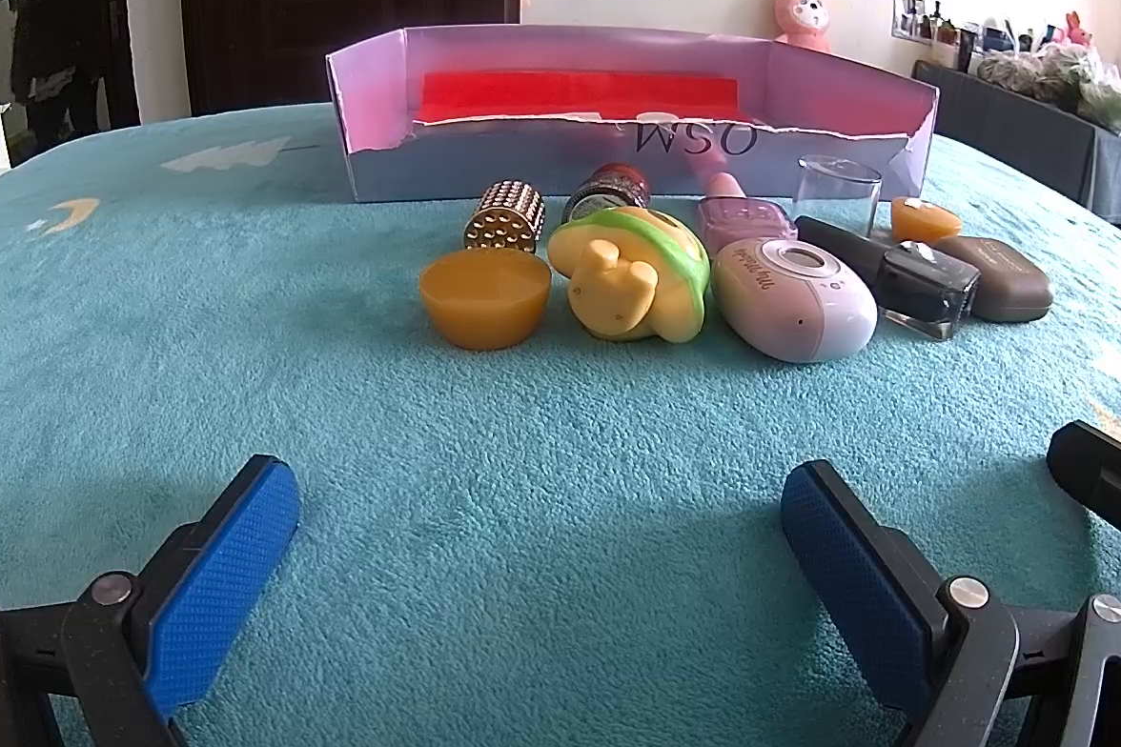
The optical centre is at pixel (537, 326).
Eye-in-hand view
Compute the position of the green-and-yellow toy relative to the camera in centimetres. Axis convention: x right, y down, z forward.
[2.4, -0.6, 14.5]

